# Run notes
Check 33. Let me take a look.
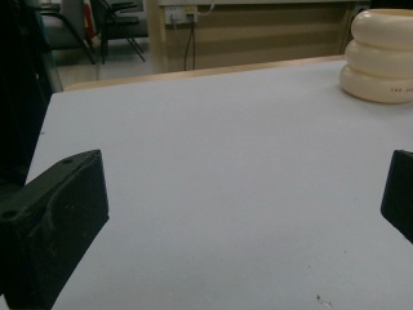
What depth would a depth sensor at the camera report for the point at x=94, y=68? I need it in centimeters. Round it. 298 centimetres.
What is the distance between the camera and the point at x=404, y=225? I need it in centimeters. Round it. 9 centimetres.
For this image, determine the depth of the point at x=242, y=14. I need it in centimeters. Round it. 156 centimetres.
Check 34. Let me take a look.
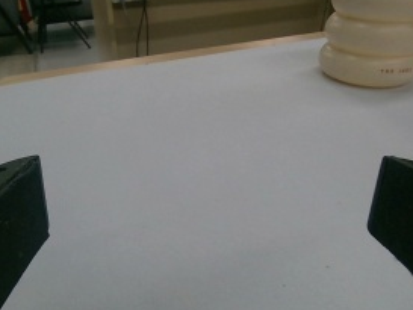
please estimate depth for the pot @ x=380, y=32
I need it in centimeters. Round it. 34 centimetres.
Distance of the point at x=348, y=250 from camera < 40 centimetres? Yes.
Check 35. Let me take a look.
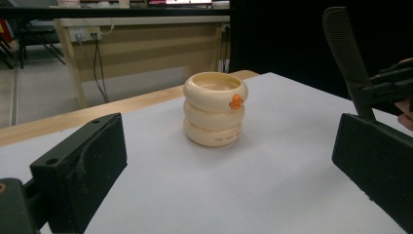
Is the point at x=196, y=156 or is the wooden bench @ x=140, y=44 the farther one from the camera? The wooden bench @ x=140, y=44.
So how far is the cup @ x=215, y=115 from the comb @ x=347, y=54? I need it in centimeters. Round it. 19 centimetres.
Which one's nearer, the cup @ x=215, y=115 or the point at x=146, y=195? The point at x=146, y=195.
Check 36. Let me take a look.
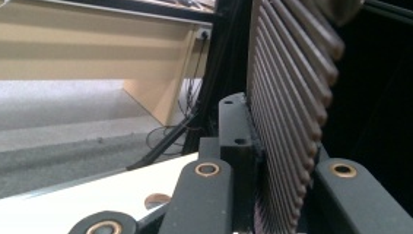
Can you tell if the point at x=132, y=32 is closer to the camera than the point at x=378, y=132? No.
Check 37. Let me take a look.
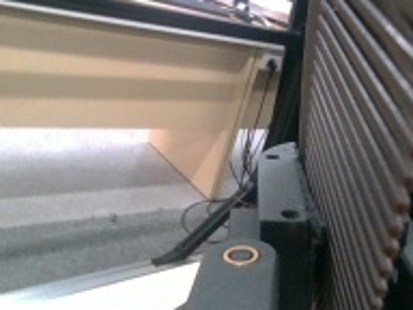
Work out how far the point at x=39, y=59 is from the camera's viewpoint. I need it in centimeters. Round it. 141 centimetres.
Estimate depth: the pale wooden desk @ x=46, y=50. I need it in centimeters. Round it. 141 centimetres.
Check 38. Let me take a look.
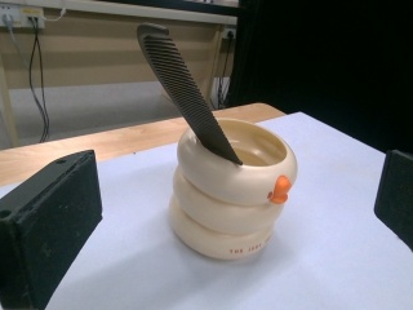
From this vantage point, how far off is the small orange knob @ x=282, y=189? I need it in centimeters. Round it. 21 centimetres.
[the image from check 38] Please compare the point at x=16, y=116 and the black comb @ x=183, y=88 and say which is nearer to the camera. The black comb @ x=183, y=88.
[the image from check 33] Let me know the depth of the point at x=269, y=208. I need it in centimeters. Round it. 19 centimetres.
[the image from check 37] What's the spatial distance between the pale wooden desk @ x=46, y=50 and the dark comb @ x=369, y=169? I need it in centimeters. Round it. 145 centimetres.
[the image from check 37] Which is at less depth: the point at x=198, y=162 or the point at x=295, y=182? The point at x=295, y=182.
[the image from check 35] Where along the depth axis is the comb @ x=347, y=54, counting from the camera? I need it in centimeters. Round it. 27 centimetres.
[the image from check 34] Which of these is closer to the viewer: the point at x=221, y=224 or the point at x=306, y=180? The point at x=221, y=224.
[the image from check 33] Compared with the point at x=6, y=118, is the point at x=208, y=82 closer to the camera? Yes.
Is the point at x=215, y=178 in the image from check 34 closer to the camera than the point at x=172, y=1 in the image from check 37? Yes.
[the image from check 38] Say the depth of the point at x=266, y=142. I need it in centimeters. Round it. 27 centimetres.
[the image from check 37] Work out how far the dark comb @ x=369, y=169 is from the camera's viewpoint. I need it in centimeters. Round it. 7 centimetres.
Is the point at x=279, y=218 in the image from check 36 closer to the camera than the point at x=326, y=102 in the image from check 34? Yes.
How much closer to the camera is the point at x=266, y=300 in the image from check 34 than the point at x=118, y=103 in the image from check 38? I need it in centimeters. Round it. 192 centimetres.
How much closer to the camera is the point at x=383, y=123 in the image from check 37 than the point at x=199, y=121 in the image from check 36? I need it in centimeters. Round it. 156 centimetres.
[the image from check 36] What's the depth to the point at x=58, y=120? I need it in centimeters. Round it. 178 centimetres.
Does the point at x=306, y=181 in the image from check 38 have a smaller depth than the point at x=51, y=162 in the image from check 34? No.
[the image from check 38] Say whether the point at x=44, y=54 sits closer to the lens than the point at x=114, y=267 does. No.
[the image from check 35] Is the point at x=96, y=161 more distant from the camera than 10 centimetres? No.
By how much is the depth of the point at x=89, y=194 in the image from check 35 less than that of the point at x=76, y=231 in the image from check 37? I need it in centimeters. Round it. 154 centimetres.
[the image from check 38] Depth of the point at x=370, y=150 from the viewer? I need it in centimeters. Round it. 50 centimetres.
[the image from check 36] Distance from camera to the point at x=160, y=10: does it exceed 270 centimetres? No.
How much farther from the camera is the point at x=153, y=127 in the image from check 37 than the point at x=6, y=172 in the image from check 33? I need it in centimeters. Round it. 46 centimetres.
